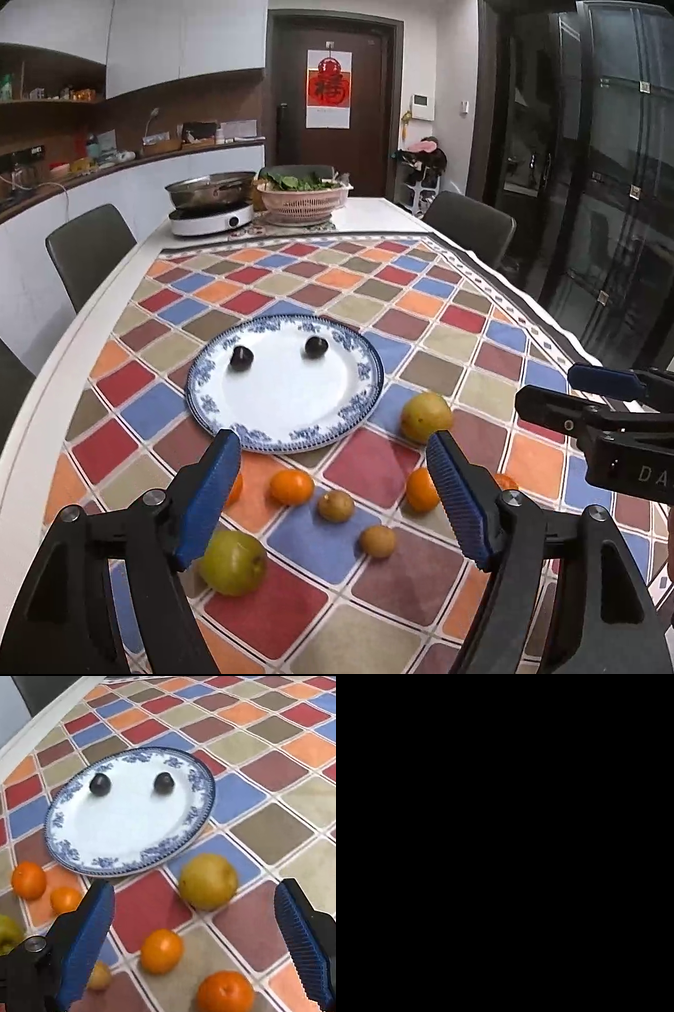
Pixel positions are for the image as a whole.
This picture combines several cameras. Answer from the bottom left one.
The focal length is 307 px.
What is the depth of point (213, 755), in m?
0.427
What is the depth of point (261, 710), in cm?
50.8
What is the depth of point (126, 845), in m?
0.324
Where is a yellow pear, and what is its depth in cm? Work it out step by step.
Location: (207, 881)
Edge pixels: (186, 903), (228, 862)
Size in the image = sqrt((228 - 186)^2 + (903 - 862)^2) = 59 px
True size: about 4.8 cm
Distance = focal length * true size / size in the image = 307 * 4.8 / 59 = 25.0 cm
